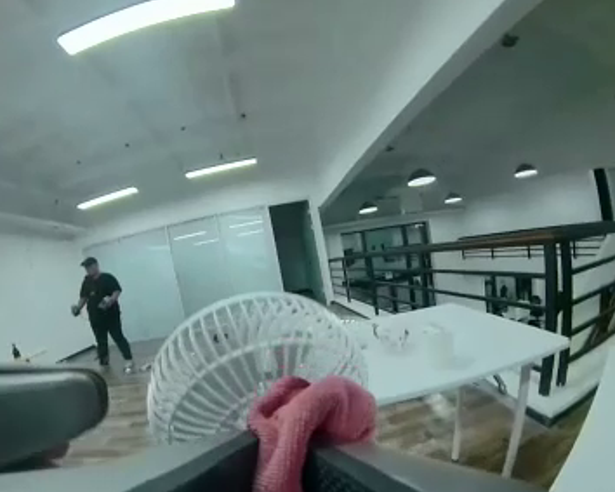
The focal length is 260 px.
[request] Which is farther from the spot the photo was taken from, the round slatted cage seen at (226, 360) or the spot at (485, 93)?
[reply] spot at (485, 93)
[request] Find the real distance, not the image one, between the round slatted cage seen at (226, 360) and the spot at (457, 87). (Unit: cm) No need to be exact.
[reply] 463
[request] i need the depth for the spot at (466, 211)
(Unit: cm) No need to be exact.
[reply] 577
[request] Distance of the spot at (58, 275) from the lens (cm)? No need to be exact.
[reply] 377
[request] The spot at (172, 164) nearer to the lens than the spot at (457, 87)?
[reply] nope
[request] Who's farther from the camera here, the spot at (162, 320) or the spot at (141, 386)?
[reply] spot at (162, 320)
